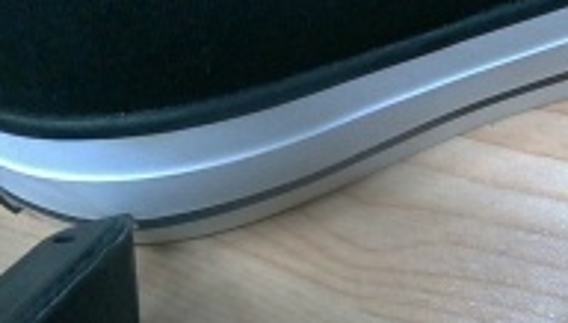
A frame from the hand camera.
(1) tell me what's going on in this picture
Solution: it's a close-up of something with a dark, soft-looking surface and a curved silver edge, resting on a light wood-grain surface. a black piece, maybe a gripper finger, pokes in at the bottom left. the view is too tight to say for sure what the silver and black thing is.
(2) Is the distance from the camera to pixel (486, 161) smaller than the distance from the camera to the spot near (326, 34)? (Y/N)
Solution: N
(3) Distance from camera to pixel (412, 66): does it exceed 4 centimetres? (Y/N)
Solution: Y
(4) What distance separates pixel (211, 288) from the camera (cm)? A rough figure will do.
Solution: 11 centimetres
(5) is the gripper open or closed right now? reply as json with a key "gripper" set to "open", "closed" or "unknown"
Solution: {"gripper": "unknown"}
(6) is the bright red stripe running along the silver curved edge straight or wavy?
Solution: the stripe on the silver edge is dark grey or black rather than red, and it's wavy.
